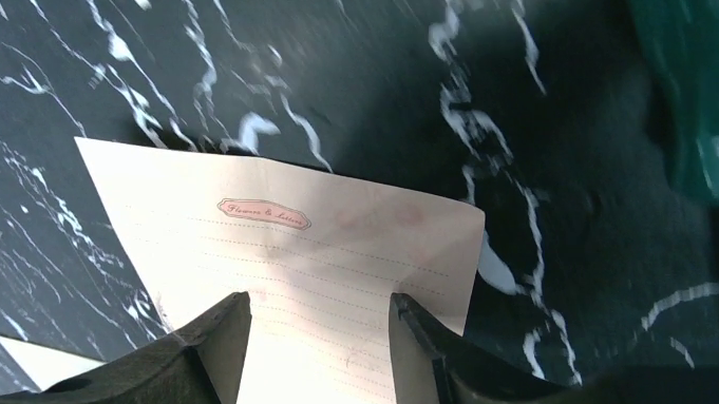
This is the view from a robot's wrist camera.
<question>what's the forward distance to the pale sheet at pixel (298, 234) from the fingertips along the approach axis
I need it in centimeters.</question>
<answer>The approach depth from the fingertips to the pale sheet at pixel (298, 234) is about 2.0 cm.</answer>
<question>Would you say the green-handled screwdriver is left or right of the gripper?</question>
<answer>Measured against the claw, the green-handled screwdriver lies right.</answer>
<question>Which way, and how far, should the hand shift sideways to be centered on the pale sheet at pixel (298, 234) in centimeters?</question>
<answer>Lining my fingers up with the pale sheet at pixel (298, 234) takes a sideways move of 0.6 cm left.</answer>
